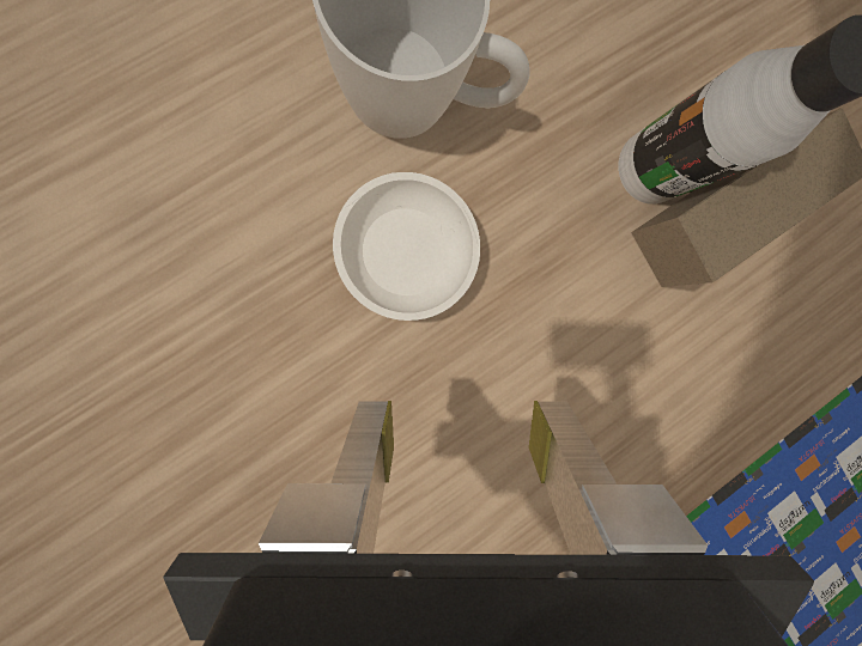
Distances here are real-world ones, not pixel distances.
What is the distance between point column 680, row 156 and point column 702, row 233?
4.7 centimeters
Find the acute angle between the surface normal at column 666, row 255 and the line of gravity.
90 degrees
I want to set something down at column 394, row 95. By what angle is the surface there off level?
88 degrees
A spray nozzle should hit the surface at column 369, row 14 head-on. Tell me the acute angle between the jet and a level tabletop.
10 degrees
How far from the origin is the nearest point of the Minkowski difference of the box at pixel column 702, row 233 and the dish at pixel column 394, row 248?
11.4 centimeters
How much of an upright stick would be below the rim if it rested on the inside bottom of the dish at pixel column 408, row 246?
1.9 centimeters
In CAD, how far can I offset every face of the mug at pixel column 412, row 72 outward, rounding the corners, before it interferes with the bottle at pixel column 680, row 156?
8.5 centimeters
